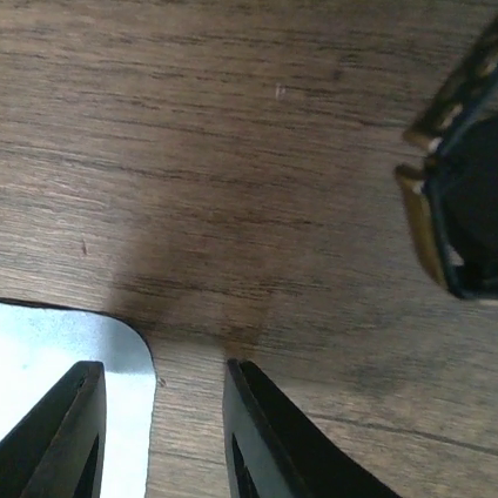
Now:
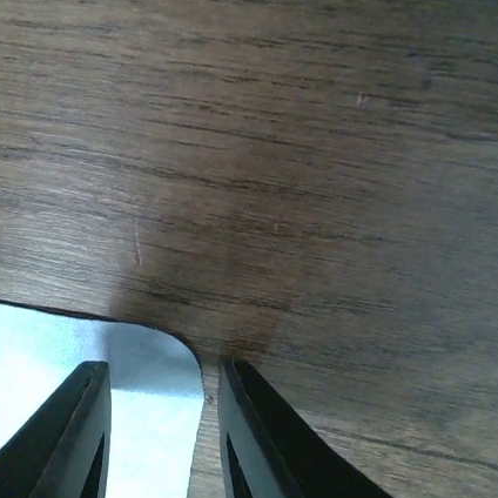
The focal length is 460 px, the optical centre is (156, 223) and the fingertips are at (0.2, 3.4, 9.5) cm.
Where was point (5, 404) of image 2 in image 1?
out of view
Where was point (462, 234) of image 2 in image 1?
[382, 215]
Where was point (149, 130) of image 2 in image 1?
[87, 126]
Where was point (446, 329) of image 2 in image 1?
[376, 306]
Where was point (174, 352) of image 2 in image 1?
[123, 336]
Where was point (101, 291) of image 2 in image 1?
[53, 281]
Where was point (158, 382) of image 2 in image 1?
[111, 366]
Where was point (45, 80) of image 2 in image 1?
out of view
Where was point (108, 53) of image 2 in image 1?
[44, 54]
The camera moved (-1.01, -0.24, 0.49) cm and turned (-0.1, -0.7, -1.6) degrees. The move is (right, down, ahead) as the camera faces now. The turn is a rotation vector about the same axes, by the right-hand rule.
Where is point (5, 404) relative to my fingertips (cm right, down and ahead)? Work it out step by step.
Same point in image 1: out of view, so can't triangulate
Depth ≈ 10.9 cm
Right of the camera = (x − centre x) × depth / focal length = (5 − 156) × 10.9 / 460 = -3.6 cm
Down from the camera = (y − centre y) × depth / focal length = (404 − 223) × 10.9 / 460 = 4.3 cm
From the fingertips = (right, down, depth) − fingertips = (-3.6, 4.3, 10.9) − (0.2, 3.4, 9.5) = (-3.8, 0.9, 1.4) cm
Between the fingers? maybe
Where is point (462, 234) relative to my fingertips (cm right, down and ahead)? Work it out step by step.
Same point in image 1: (382, 215)
Lens distortion: small
With the camera's turn undone = (382, 215) rotated by (0.1, 0.7, 1.6) degrees = (389, 221)
Disparity in x = 389 − 462 = -73 px
Pixels from centre = 389 − 156 = 233 px
Depth = (focal length × move right − pixels from centre × move ahead) / disparity = (460 × (-1.01) − 233 × 0.49) / (-73) = (-464.6 − 114.17) / (-73) = -578.77 / (-73) = 7.9 cm
Right of the camera = (x − centre x) × depth / focal length = (462 − 156) × 7.9 / 460 = 5.3 cm
Down from the camera = (y − centre y) × depth / focal length = (234 − 223) × 7.9 / 460 = 0.2 cm
From the fingertips = (right, down, depth) − fingertips = (5.3, 0.2, 7.9) − (0.2, 3.4, 9.5) = (5.1, -3.2, -1.6) cm
Between the fingers? no
